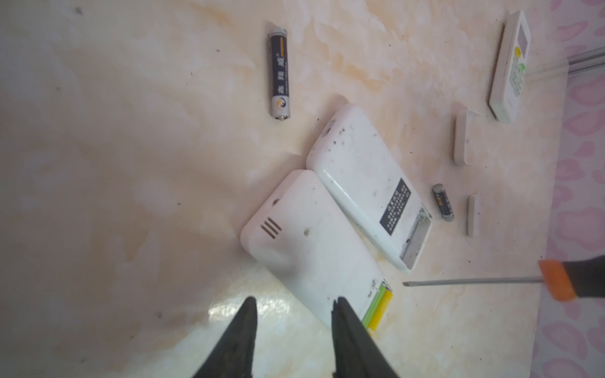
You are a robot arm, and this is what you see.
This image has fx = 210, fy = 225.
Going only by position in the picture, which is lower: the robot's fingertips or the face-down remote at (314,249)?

The robot's fingertips.

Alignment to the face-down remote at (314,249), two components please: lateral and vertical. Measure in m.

Right 0.012 m, up 0.008 m.

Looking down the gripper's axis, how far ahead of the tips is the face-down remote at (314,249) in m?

~0.028 m.

